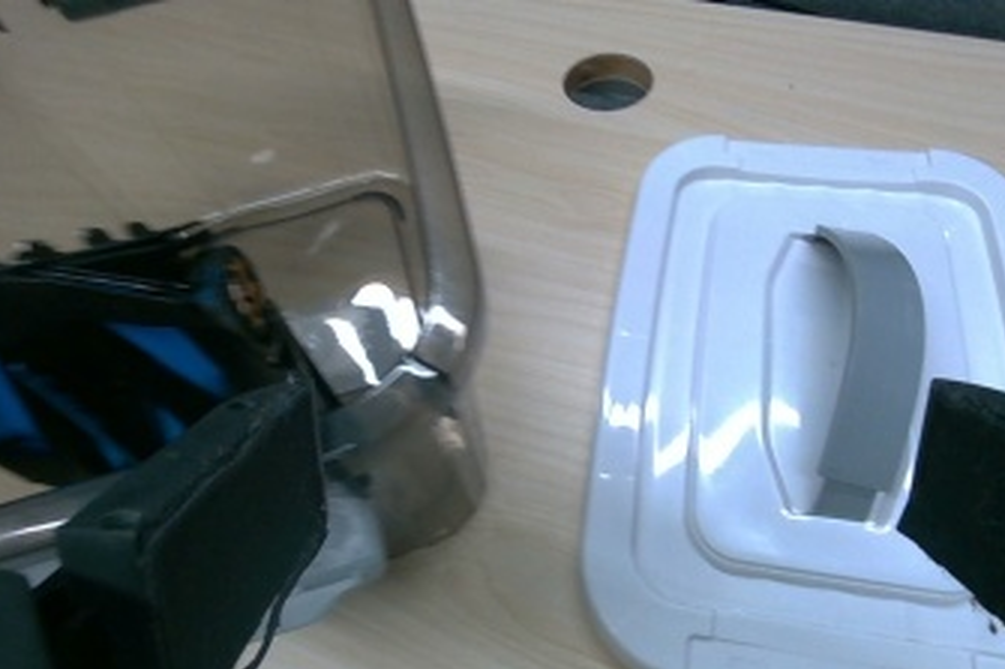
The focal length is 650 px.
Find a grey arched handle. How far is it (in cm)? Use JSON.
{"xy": [859, 466], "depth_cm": 21.2}
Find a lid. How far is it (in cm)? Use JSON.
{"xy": [745, 382], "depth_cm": 25.0}
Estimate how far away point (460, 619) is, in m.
0.223
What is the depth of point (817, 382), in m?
0.249
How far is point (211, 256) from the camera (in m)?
0.135
